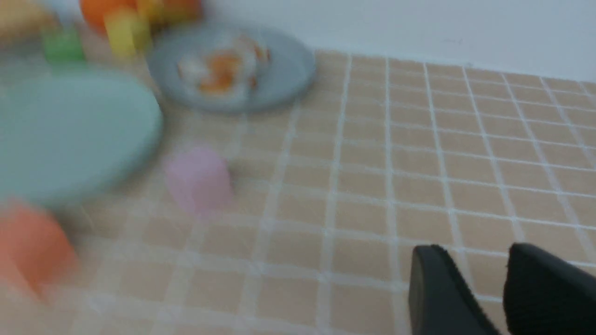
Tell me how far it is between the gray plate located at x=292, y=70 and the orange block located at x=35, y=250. around 329 mm
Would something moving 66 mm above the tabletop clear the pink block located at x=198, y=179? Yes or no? yes
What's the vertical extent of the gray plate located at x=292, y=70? around 27 mm
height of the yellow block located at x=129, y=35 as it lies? around 49 mm
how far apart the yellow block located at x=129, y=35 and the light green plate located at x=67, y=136 around 166 mm
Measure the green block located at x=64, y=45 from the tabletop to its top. around 50 mm
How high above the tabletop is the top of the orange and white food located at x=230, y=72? around 26 mm
